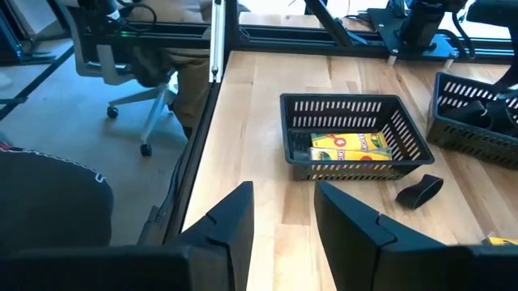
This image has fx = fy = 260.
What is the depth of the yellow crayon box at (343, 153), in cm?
30.3
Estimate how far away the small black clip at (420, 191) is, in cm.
29.4
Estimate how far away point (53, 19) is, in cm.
237.8
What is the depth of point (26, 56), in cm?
202.0
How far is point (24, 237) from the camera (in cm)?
51.5
